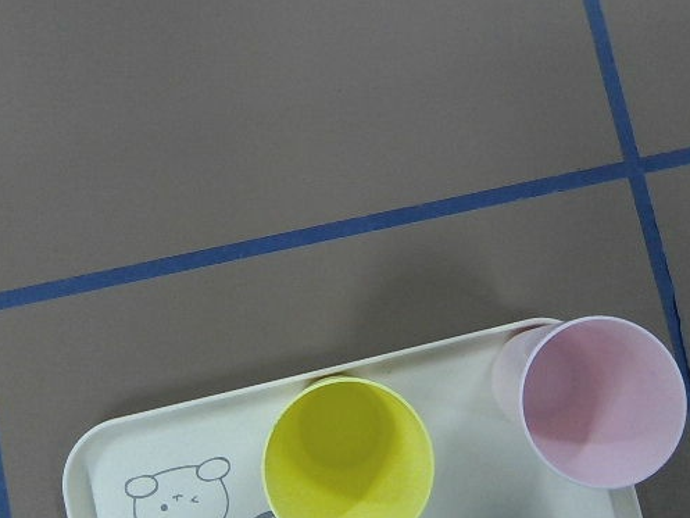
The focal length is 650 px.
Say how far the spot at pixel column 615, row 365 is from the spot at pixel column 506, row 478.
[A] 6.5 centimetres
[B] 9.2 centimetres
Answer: [B]
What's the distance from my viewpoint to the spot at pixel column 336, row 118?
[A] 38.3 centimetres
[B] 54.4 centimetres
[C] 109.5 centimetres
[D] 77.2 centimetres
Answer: [A]
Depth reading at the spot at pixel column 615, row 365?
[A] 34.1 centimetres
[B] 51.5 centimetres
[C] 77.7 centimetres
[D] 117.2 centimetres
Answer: [A]
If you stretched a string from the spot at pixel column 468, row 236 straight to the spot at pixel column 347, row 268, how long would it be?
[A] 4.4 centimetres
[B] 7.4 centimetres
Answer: [B]
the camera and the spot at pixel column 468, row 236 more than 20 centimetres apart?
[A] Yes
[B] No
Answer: [A]
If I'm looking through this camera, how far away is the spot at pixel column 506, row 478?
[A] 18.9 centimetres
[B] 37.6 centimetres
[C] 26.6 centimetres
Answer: [B]
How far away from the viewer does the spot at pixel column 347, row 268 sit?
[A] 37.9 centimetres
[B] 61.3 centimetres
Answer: [A]
